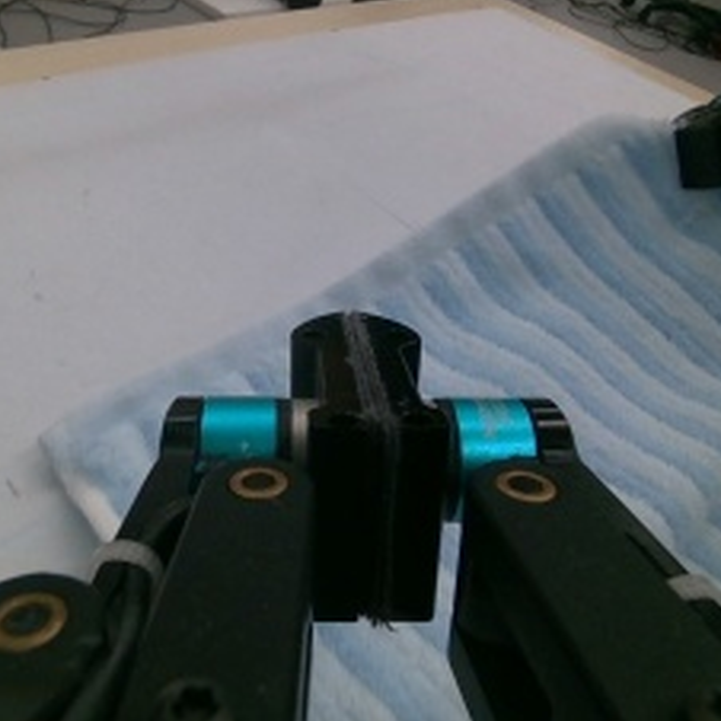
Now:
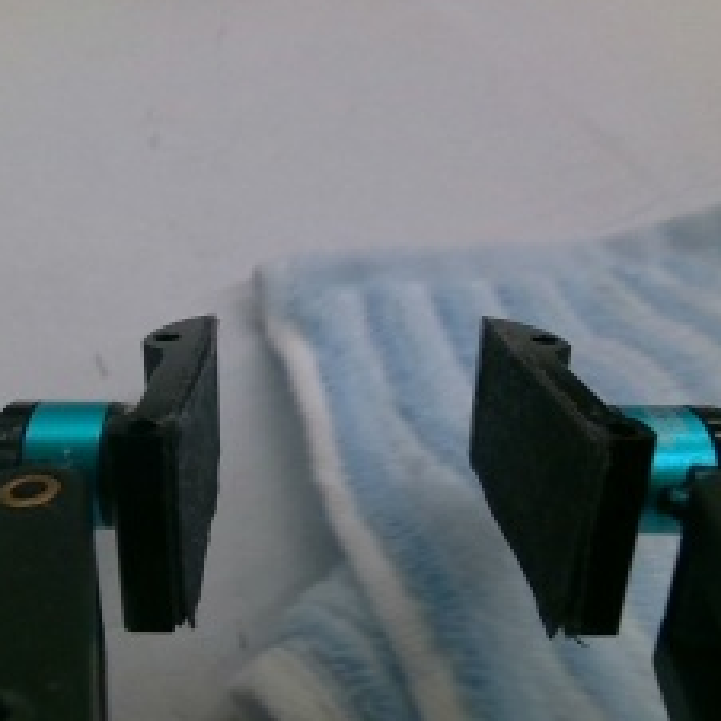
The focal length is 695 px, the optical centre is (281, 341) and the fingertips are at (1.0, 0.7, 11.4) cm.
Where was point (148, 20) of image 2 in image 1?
[24, 192]
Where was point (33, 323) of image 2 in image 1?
out of view
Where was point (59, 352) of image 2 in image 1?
out of view
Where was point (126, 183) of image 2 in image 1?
[18, 335]
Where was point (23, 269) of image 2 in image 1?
out of view
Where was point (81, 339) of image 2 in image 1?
out of view
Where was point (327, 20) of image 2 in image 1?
[174, 166]
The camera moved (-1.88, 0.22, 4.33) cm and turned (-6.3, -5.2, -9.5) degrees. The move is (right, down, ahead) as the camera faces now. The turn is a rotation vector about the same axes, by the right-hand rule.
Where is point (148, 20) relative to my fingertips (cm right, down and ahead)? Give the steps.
Same point in image 1: (24, 192)
Lens distortion: small
Without the rotation = (24, 192) rotated by (6.3, 5.2, 9.5) degrees = (120, 79)
Parallax in y = 79 - 20 = 59 px
Pixels from centre = 79 - 341 = -262 px
Depth = (focal length * move down - pixels from centre * move ahead) / parallax = (695 * 0.22 - (-262) * 4.33) / 59 = (152.9 - (-1134.46)) / 59 = 1287.36 / 59 = 21.8 cm
Right of the camera = (x - centre x) * depth / focal length = (148 - 281) * 21.8 / 695 = -4.2 cm
Down from the camera = (y - centre y) * depth / focal length = (20 - 341) * 21.8 / 695 = -10.1 cm
From the fingertips = (right, down, depth) - fingertips = (-4.2, -10.1, 21.8) - (1.0, 0.7, 11.4) = (-5.2, -10.8, 10.4) cm
Would closing now pinch that exact spot? no
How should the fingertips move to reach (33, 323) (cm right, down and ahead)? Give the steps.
Same point in image 1: out of view, so can't triangulate
Depth ~ 13.7 cm
Right of the camera = (x - centre x) * depth / focal length = (33 - 281) * 13.7 / 695 = -4.9 cm
Down from the camera = (y - centre y) * depth / focal length = (323 - 341) * 13.7 / 695 = -0.4 cm
From the fingertips = (right, down, depth) - fingertips = (-4.9, -0.4, 13.7) - (1.0, 0.7, 11.4) = (-5.9, -1.1, 2.3) cm
Would closing now pinch that exact spot? no
